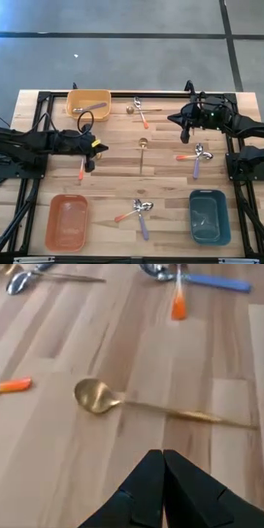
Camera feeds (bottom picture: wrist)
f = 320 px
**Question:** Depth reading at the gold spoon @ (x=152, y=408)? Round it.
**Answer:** Around 0.31 m

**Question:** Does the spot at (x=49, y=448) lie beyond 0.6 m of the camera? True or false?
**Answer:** False

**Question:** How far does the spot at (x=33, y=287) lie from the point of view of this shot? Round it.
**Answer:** Around 0.49 m

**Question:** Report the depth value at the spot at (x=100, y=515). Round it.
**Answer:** Around 0.06 m

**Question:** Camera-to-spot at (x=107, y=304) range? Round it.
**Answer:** Around 0.45 m

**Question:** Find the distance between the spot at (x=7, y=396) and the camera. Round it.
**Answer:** Around 0.34 m

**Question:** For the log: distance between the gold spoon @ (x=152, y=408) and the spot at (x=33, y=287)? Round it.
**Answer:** Around 0.31 m

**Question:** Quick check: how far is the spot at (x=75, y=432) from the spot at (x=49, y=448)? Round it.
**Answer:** Around 0.03 m

